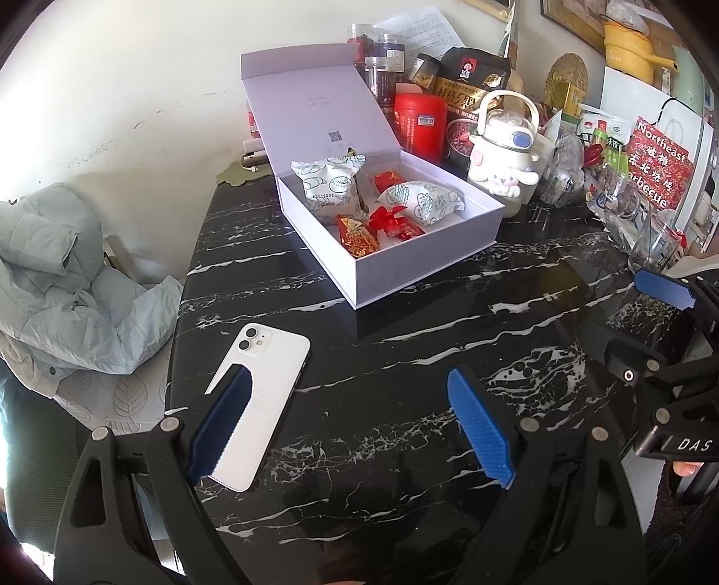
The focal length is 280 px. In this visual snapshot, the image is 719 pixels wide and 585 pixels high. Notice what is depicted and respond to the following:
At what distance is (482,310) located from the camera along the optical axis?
0.857ft

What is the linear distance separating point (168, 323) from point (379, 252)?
579 mm

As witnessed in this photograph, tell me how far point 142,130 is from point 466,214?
737 millimetres

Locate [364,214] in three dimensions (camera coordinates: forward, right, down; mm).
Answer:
(356, 17, -98)

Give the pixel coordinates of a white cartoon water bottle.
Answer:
(503, 153)

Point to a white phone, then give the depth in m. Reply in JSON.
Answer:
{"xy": [265, 392], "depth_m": 0.202}

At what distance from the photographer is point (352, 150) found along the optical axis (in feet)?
1.24

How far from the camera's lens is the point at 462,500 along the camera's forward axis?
14.1 cm

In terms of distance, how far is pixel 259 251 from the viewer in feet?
1.11

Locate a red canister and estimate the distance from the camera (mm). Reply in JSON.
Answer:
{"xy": [420, 119], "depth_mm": 412}

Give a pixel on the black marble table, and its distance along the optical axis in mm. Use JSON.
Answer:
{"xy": [405, 360], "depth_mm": 228}

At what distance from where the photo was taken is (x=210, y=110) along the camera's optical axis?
0.48 meters

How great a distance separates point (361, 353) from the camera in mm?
234

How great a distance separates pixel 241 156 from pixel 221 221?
26.1 centimetres

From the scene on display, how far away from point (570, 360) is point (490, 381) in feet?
0.34

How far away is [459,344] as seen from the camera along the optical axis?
9.27 inches

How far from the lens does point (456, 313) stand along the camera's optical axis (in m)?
0.26

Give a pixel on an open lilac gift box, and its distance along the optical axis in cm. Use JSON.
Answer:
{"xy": [418, 266], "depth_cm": 27.7}

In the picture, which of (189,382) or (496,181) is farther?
(496,181)

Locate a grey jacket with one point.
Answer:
(59, 288)

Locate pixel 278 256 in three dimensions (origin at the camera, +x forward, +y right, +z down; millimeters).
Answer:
(329, -88, -39)

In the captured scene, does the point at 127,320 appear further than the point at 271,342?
Yes

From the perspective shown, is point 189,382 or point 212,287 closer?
point 189,382
